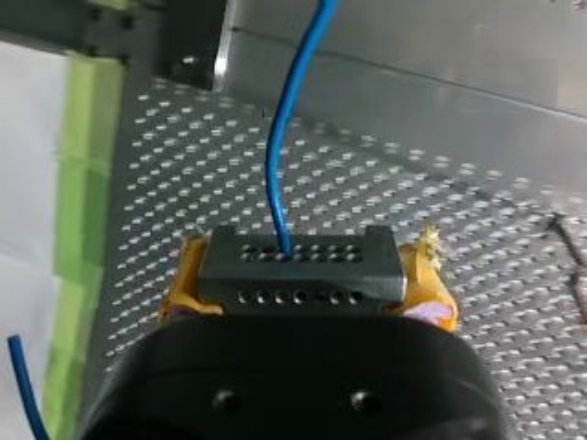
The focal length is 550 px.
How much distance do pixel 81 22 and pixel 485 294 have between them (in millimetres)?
396

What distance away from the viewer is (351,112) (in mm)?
425

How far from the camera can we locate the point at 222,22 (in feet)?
1.386

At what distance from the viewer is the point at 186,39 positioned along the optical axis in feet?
1.423

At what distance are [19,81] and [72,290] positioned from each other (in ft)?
0.658

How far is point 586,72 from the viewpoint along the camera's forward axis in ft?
1.240

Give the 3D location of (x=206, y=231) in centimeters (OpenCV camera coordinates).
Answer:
(-7.7, 1.1, 48.8)

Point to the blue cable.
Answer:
[276, 138]

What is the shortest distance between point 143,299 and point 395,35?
0.328 m

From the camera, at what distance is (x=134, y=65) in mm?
452

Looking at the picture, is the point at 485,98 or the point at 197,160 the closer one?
the point at 485,98

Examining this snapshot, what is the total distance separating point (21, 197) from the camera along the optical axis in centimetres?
52.4

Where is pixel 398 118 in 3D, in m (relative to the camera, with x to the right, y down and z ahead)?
(0.080, -0.077, 0.417)

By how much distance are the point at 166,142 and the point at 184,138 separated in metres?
0.017

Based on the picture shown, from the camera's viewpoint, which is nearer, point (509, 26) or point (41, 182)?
point (509, 26)

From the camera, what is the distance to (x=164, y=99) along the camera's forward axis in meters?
0.457

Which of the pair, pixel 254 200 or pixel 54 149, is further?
pixel 54 149

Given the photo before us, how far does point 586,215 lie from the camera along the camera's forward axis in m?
0.408

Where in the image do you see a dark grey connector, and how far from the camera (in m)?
[298,263], 0.115 m
